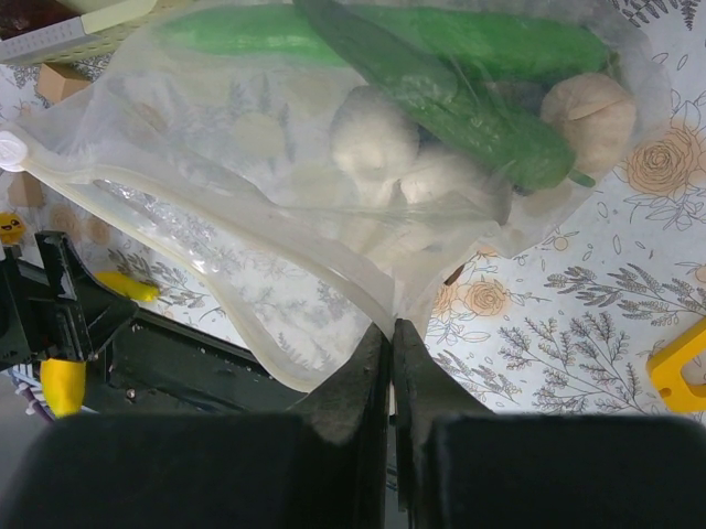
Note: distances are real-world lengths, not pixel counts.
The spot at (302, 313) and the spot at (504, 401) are 0.175 m apart.
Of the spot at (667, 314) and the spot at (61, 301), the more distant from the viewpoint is the spot at (61, 301).
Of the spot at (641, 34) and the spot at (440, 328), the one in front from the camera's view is the spot at (641, 34).
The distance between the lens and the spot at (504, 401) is 0.351 m.
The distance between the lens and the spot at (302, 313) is 0.400 m.
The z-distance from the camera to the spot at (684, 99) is 0.261 m.
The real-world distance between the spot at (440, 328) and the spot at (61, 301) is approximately 0.282 m.
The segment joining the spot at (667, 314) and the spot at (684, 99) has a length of 0.134 m.
